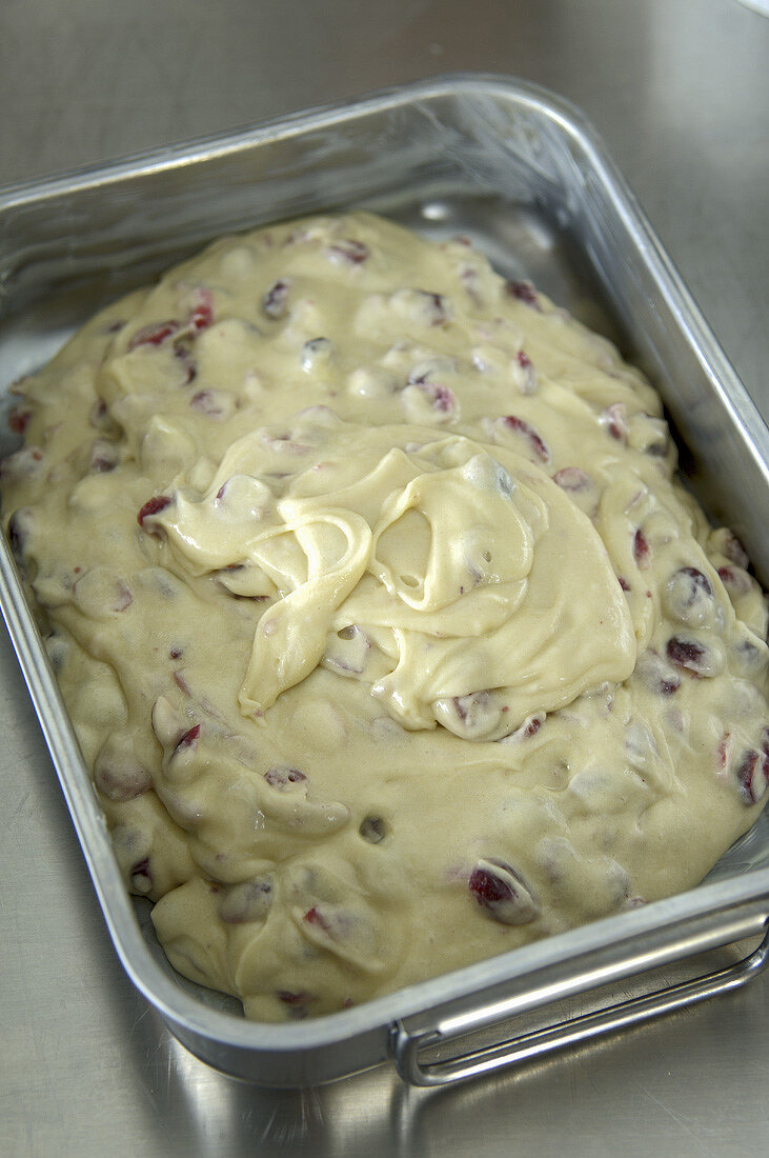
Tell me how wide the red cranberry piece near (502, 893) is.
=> 0.4 inches
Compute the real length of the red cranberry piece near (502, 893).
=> 0.7 inches
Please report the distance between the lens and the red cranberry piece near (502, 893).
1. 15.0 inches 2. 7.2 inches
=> 1
